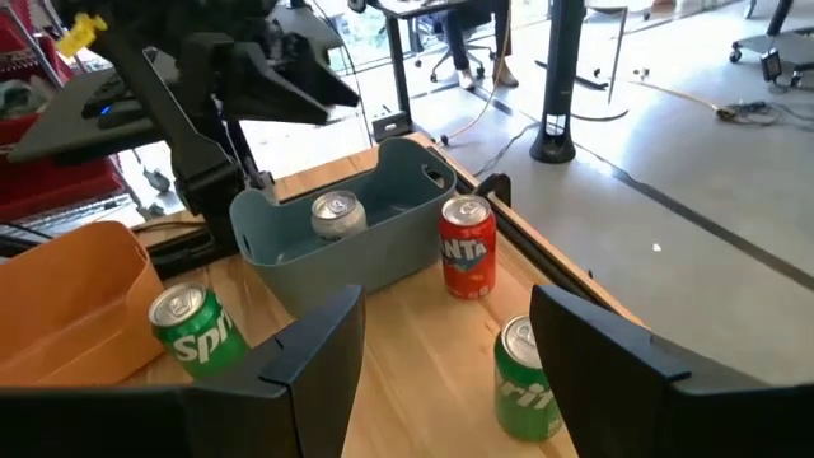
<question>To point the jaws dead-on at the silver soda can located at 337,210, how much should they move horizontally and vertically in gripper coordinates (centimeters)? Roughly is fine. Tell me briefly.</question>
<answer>You'd move 11 centimeters to the left and 10 centimeters down.</answer>
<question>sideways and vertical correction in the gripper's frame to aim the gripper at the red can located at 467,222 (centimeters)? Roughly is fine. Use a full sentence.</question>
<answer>It's 4 centimeters to the right and 9 centimeters down in the gripper's frame.</answer>
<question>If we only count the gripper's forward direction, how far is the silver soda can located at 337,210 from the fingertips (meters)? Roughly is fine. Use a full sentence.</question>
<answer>The approach-axis offset between the TCP and the silver soda can located at 337,210 is 0.38 meters.</answer>
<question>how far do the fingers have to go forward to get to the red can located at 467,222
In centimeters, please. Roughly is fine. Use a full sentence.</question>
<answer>The along-axis distance from the fingertips to the red can located at 467,222 works out to 32 centimeters.</answer>
